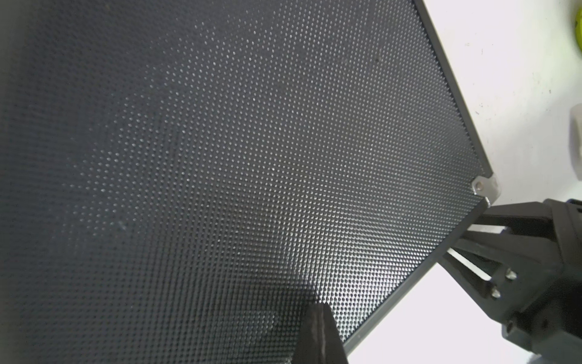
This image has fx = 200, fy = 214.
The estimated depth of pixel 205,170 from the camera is 8.1 centimetres.
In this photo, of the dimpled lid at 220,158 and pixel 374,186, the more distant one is pixel 374,186.
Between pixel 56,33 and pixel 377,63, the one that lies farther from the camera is pixel 377,63.
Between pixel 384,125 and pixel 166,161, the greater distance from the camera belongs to pixel 384,125.
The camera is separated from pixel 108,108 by 7.0 centimetres.
